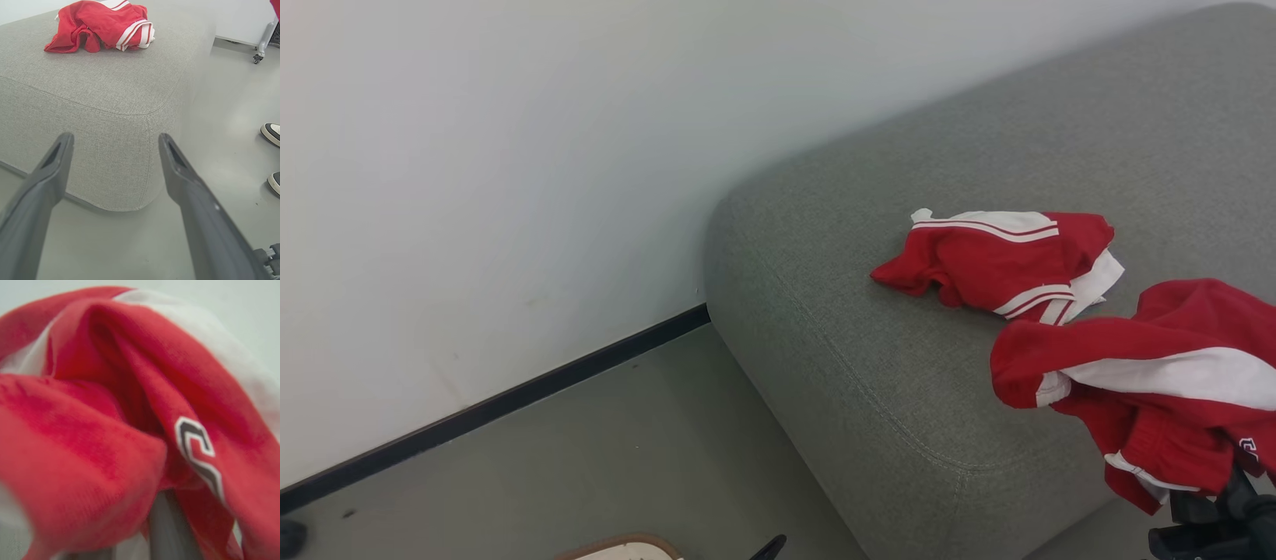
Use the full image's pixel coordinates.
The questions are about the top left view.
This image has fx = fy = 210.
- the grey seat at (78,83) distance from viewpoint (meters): 0.363
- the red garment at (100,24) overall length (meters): 0.182
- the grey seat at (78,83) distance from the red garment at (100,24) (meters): 0.122
